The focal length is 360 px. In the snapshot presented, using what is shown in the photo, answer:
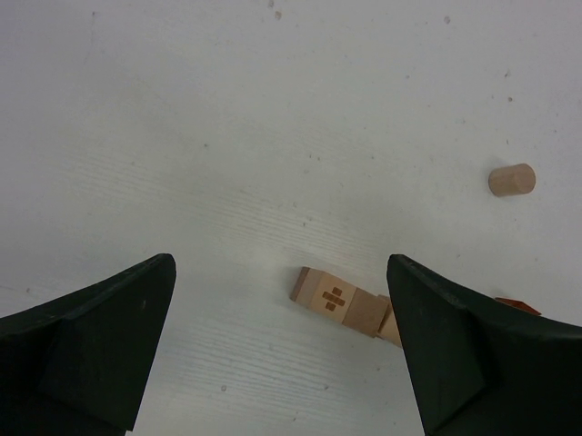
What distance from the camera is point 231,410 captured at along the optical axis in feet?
0.895

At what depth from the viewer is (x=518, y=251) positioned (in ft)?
1.232

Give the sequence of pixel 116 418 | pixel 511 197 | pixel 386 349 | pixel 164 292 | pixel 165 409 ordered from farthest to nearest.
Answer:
pixel 511 197 → pixel 386 349 → pixel 165 409 → pixel 164 292 → pixel 116 418

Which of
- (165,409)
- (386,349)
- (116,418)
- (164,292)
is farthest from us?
(386,349)

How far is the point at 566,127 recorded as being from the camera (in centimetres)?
40.6

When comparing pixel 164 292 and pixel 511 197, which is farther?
pixel 511 197

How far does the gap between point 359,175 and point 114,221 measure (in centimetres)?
20.4

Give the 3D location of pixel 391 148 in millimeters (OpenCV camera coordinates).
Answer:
(89, -68, 332)

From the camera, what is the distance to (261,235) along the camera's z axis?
28.8cm

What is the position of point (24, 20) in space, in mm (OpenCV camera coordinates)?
(-191, -140, 246)

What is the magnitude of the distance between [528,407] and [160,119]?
0.905 ft

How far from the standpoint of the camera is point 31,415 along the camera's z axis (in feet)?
0.232

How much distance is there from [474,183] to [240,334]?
272mm

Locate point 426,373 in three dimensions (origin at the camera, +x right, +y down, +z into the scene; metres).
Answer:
(0.040, 0.047, 0.108)

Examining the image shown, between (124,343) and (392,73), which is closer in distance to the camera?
(124,343)

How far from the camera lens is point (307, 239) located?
30.1 centimetres

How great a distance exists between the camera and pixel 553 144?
1.308 ft

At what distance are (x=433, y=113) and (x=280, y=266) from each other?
0.703 ft

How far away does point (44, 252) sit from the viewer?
9.48 inches

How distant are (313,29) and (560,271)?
1.216ft

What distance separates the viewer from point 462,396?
8.5 cm

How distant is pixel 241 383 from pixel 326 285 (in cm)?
10.4

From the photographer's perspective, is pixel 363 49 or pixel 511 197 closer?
pixel 363 49
